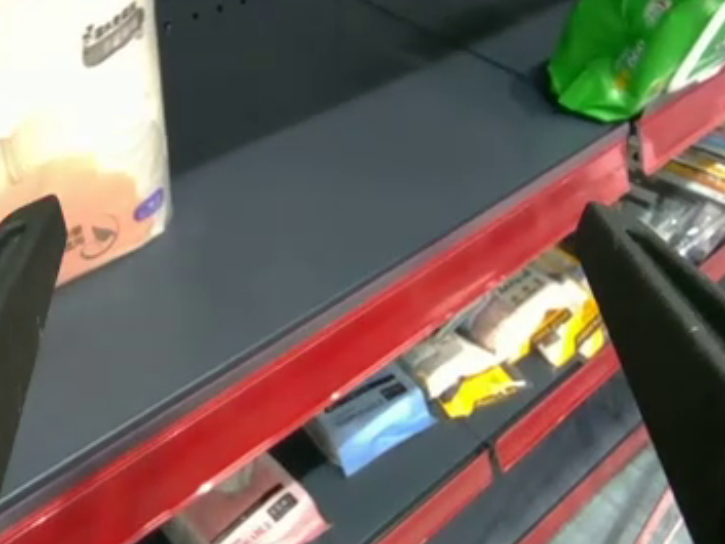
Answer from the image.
(1) Find which of the point at 417,99 and the point at 602,491 lies farther from the camera.
Solution: the point at 602,491
(2) Find the distance between the point at 635,3 and the camera.
Solution: 0.428 meters
(3) Out of the point at 9,99 and the shelf at 296,224, which one is the farther away?
Solution: the shelf at 296,224
(4) Do you think the point at 629,467 or the point at 362,364 is closer to the camera?
Solution: the point at 362,364
(5) Estimate how far from the lens the point at 364,286 is.
Solution: 0.358 meters
(6) How far is the shelf at 296,224 away from the point at 602,491?
Solution: 1.066 meters
